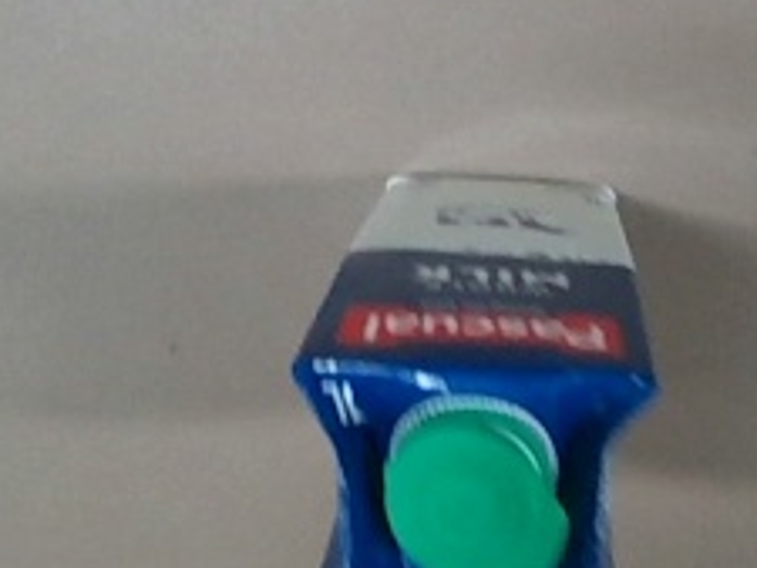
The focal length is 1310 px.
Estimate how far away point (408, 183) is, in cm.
41.9
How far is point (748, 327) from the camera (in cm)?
43.8
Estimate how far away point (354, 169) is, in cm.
43.2
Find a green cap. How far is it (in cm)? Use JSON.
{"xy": [472, 509], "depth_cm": 23.6}
